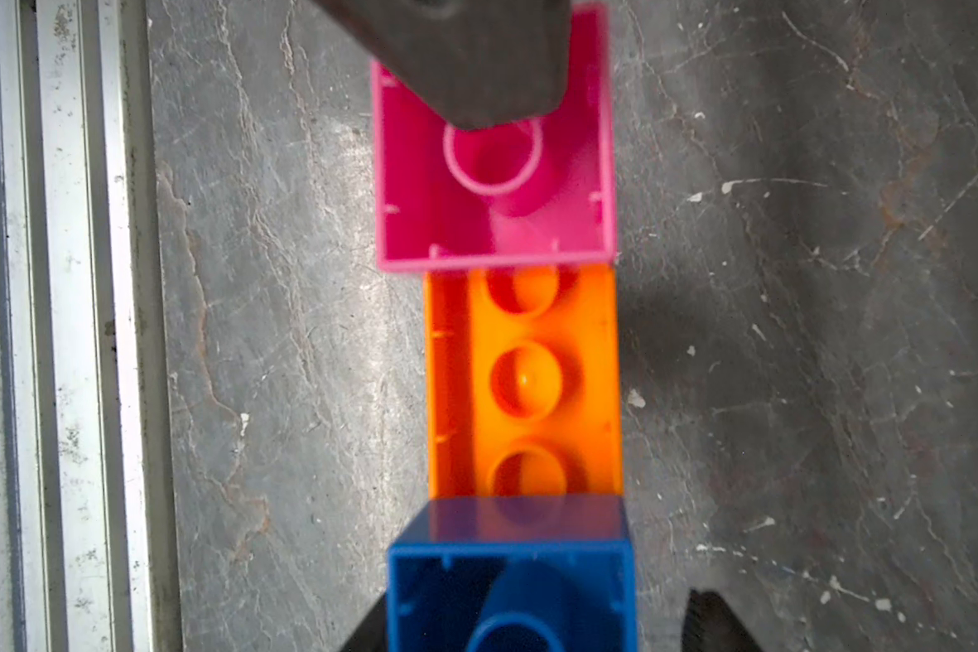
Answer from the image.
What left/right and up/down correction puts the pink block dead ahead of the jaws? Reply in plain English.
Shift it 0.010 metres to the left and 0.064 metres up.
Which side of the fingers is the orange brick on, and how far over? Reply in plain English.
My estimate is 0.007 metres to the left.
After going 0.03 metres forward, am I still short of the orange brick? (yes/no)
no
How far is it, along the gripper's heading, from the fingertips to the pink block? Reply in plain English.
Something like 0.013 metres.
